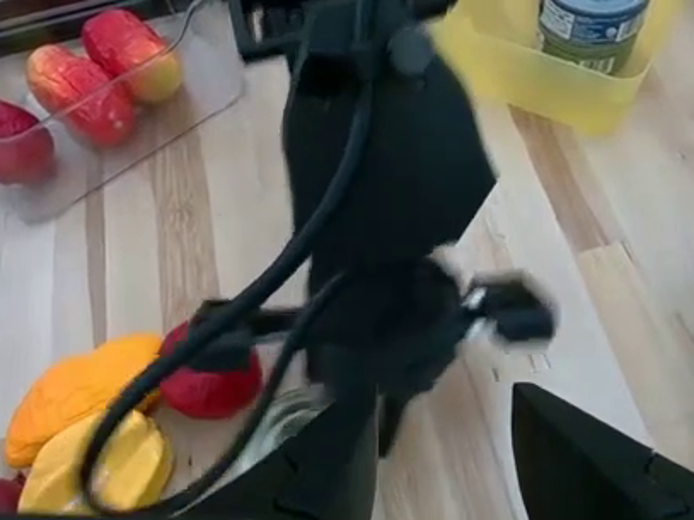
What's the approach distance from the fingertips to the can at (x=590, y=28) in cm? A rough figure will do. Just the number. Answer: 38
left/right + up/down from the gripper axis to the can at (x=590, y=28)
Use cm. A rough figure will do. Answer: right: 14, up: 11
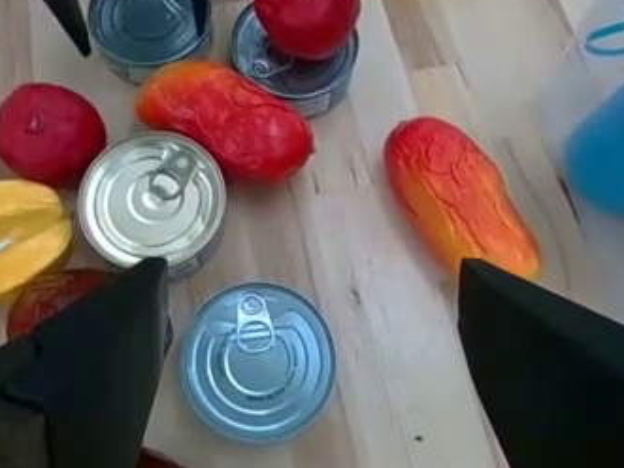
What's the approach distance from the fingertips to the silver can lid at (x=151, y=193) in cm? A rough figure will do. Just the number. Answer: 24
